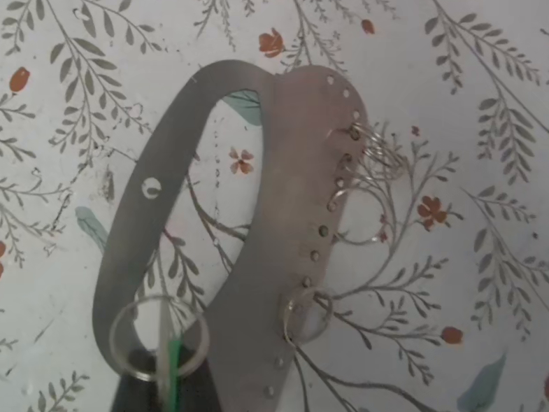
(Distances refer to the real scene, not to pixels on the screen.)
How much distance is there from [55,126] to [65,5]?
0.05m

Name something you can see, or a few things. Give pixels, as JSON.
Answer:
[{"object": "green-tagged key", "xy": [171, 401]}, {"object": "keyring", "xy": [359, 217]}]

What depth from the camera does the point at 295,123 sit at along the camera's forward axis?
7.98 inches

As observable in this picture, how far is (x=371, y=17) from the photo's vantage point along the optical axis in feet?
0.71

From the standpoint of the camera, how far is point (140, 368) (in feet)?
0.59

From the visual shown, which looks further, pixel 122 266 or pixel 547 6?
pixel 547 6

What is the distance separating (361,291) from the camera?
0.21 metres

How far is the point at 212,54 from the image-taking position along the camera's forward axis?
0.19m

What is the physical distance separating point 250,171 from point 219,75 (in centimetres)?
3.9

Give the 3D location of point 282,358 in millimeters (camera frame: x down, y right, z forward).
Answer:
(54, 1, 202)

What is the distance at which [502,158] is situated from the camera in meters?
0.24

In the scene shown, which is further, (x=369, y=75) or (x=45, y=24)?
(x=369, y=75)

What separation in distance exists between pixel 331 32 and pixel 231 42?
47mm

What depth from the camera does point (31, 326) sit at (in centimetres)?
16.5

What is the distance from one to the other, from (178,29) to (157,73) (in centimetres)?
2.0

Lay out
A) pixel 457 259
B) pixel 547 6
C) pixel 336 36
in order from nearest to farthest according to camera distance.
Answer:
1. pixel 336 36
2. pixel 457 259
3. pixel 547 6

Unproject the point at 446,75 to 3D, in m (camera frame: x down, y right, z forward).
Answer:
(-0.058, 0.077, 0.232)

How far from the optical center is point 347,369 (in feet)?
0.70
